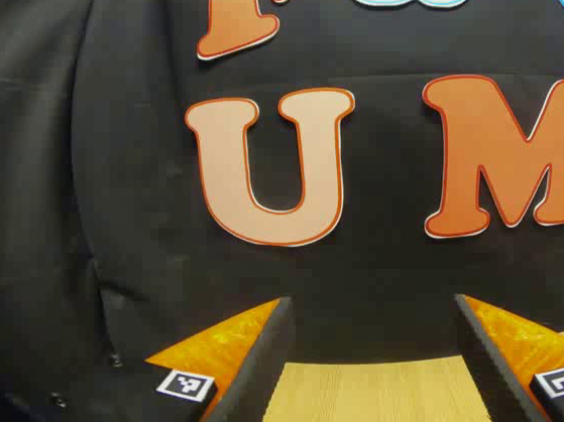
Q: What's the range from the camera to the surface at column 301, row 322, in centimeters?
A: Close to 58 cm.
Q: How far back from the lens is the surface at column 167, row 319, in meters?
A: Somewhere near 0.64 m.
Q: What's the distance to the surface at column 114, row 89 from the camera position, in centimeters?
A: It's 57 cm away.
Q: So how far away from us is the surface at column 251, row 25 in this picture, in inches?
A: About 20 in from the camera.
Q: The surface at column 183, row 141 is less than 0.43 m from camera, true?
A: No
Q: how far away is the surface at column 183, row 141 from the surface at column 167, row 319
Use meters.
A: It's about 0.42 m.
